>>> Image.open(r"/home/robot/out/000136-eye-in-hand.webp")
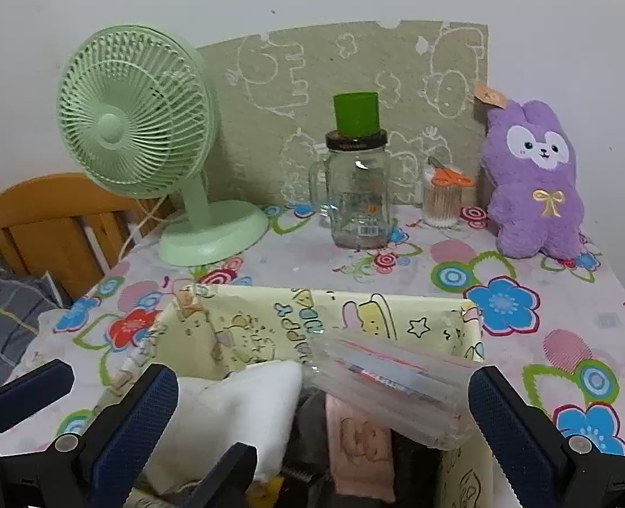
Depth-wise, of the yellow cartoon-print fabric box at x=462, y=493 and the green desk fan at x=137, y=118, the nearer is the yellow cartoon-print fabric box.
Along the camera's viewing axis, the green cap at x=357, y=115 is 362 millimetres out.
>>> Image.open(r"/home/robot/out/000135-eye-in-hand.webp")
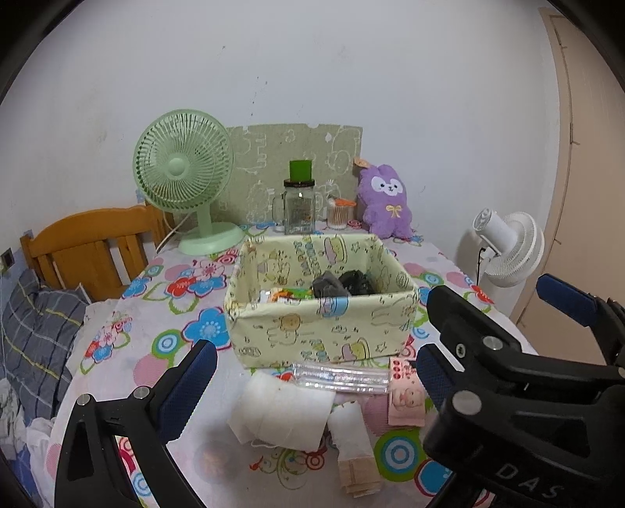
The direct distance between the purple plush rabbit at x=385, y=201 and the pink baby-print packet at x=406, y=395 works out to 473 millimetres.
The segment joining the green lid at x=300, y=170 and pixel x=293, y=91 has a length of 253 millimetres.
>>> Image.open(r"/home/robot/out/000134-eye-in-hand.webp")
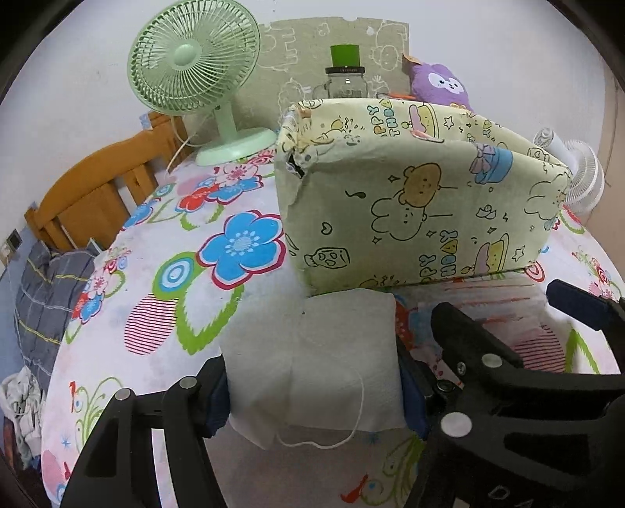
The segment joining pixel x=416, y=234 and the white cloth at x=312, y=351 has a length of 77 millimetres.
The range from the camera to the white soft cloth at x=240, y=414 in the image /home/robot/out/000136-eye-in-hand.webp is 156 millimetres.
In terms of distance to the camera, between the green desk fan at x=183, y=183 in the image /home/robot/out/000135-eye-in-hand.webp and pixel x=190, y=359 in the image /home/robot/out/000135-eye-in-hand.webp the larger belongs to the green desk fan at x=183, y=183 in the image /home/robot/out/000135-eye-in-hand.webp.
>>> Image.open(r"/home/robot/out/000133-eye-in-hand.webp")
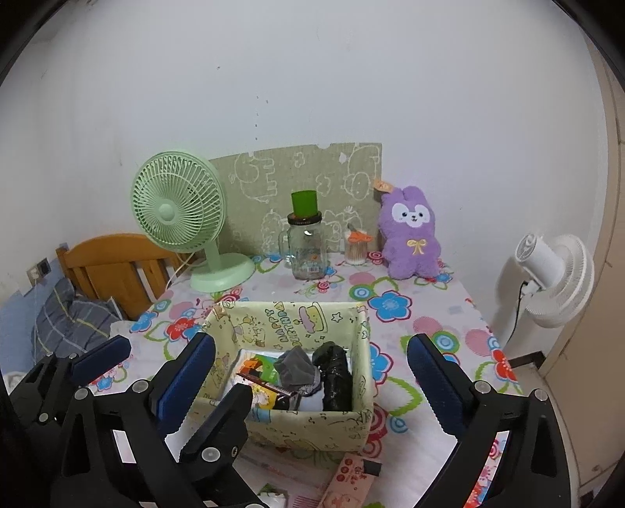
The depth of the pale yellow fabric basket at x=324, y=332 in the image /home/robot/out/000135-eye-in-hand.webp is 235 millimetres.
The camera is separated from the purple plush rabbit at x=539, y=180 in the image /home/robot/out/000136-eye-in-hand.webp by 348 millimetres.
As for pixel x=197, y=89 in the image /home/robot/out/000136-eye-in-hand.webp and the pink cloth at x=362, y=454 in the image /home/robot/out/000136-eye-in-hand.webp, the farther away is pixel x=197, y=89 in the image /home/robot/out/000136-eye-in-hand.webp.
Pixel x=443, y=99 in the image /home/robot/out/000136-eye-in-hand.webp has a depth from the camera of 441 millimetres.
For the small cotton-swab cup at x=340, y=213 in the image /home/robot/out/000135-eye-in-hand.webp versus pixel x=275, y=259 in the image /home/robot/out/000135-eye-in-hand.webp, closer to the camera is pixel x=275, y=259 in the image /home/robot/out/000135-eye-in-hand.webp.
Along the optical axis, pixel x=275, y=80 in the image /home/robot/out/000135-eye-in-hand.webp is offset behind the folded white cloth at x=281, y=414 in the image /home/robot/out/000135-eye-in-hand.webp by 290 millimetres.
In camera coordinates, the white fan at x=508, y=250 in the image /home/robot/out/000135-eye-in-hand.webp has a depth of 612 millimetres.
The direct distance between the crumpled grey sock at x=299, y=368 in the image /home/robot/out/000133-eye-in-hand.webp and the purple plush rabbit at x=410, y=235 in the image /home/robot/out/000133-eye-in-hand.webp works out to 366 millimetres.
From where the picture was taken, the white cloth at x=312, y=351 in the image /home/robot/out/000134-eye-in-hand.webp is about 93 millimetres away.
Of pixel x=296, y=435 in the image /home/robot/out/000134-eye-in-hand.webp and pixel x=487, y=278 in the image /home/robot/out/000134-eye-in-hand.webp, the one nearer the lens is pixel x=296, y=435 in the image /home/robot/out/000134-eye-in-hand.webp.
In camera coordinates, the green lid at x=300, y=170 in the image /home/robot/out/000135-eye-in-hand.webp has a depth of 498 millimetres.
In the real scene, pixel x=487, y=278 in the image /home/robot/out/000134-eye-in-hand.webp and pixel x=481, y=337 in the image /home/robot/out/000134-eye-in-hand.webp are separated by 108 millimetres, point to point.
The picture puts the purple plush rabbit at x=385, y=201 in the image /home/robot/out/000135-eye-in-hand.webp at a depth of 568 millimetres.
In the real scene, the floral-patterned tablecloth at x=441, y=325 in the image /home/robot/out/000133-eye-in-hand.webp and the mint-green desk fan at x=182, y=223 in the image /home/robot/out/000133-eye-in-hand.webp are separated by 498 millimetres, point to point.
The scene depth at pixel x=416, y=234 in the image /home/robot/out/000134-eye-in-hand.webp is 114 millimetres.
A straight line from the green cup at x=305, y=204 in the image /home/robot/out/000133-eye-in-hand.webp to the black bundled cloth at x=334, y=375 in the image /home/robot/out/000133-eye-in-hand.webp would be 325 millimetres long.
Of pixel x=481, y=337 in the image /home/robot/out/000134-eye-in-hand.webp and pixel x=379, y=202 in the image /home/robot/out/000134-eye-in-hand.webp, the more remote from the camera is pixel x=379, y=202 in the image /home/robot/out/000134-eye-in-hand.webp.
